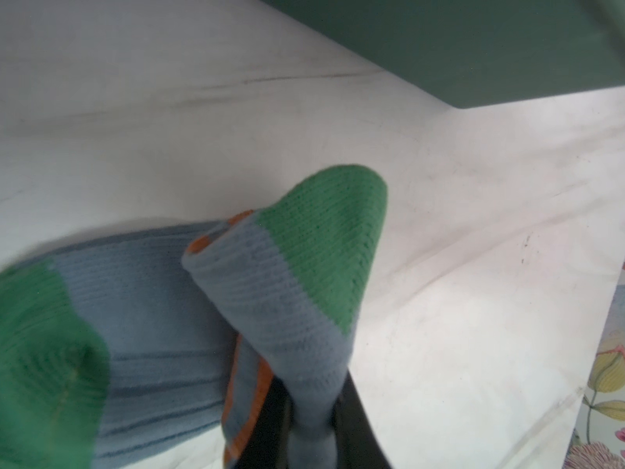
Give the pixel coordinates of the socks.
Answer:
(170, 309)

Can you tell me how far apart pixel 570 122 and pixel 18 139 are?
0.363 m

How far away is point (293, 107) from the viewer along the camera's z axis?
0.376 ft

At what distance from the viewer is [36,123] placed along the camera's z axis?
0.258 ft

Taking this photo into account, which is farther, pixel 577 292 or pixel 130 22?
pixel 577 292

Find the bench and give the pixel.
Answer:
(471, 243)

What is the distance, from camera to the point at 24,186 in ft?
0.263

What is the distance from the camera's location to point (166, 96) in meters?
0.093

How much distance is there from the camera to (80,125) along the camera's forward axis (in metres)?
0.083

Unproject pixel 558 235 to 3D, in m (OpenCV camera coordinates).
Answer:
(0.240, 0.000, 0.259)

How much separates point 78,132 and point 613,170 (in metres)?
0.465

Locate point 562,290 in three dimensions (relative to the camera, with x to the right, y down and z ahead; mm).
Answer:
(265, 55, 285)

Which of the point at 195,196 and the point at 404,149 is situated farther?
the point at 404,149

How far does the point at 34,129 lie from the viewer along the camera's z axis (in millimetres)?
79

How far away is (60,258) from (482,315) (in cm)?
26.4

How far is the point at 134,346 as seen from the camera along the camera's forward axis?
99 mm

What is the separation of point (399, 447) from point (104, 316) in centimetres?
20.6

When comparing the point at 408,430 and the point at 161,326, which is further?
the point at 408,430

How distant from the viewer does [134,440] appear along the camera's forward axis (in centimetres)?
10.4
